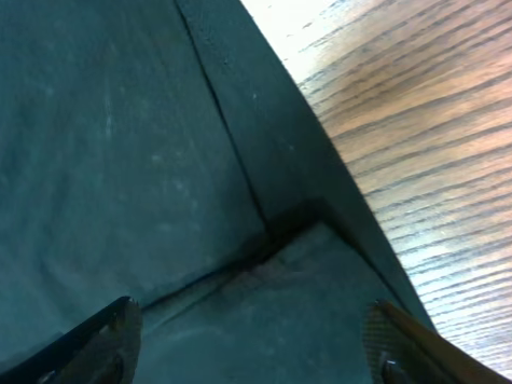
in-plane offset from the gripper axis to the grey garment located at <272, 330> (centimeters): 1.1 to the right, then 7.4 down
